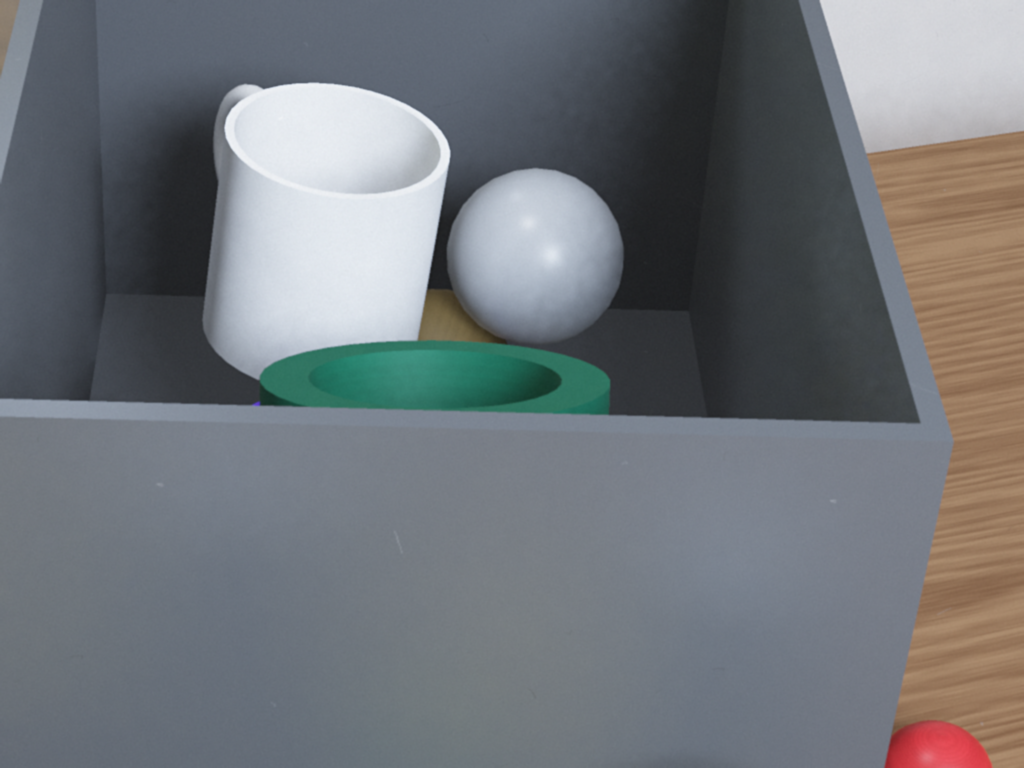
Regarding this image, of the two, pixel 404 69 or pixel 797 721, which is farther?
pixel 404 69

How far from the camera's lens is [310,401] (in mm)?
716

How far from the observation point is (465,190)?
102.2cm

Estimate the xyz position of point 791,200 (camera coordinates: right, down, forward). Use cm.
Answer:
(9.3, -6.1, 83.1)

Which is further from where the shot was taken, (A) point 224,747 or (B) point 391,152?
(B) point 391,152

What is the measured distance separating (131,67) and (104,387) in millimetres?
127

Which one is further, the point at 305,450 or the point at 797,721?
the point at 797,721

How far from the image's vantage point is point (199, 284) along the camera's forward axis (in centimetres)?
104.4

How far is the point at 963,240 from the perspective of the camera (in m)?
1.128

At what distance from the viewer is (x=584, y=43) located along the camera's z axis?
3.229ft

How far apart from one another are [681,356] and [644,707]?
36.5cm

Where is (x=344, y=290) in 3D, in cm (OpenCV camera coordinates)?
(-5.8, -3.2, 86.6)

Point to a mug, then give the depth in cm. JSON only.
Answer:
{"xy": [315, 240], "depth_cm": 85.3}

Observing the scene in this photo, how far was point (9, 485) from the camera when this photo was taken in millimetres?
631

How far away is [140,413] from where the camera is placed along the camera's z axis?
0.622 meters

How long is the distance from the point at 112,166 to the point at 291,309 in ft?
0.568

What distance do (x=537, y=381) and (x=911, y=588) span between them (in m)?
0.155

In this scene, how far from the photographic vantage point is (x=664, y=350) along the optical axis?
40.86 inches
